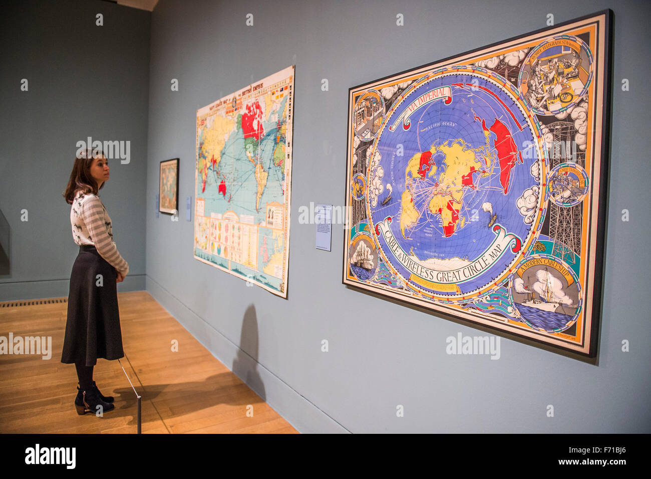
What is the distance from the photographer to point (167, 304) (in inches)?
214

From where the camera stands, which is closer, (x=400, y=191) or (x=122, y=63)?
(x=400, y=191)

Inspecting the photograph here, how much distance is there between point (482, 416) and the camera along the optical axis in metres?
1.62

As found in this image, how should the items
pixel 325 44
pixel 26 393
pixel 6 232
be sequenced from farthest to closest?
pixel 6 232 → pixel 26 393 → pixel 325 44

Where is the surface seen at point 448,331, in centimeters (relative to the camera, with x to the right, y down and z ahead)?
(49, 37, 174)

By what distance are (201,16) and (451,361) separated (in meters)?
4.19

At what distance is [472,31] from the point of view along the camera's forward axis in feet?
5.39

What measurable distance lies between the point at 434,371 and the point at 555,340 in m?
0.56

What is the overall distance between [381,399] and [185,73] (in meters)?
4.23

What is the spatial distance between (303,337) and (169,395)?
3.83ft

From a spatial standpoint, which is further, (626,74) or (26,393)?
(26,393)

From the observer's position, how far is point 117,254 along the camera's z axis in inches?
109

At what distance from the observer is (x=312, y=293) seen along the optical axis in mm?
2607

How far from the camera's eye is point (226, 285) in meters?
3.79

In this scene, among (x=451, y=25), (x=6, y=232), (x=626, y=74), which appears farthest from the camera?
(x=6, y=232)

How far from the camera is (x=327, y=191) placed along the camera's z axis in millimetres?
2459

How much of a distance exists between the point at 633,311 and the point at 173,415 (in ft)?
8.55

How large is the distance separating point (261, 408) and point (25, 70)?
5.47 metres

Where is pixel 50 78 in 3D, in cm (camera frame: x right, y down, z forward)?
(-363, -213, 576)

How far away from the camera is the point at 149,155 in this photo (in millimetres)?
6332

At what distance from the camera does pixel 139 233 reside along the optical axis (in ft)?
21.2

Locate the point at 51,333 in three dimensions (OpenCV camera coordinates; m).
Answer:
(-2.75, 0.94, 4.37)

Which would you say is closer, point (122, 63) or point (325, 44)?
point (325, 44)
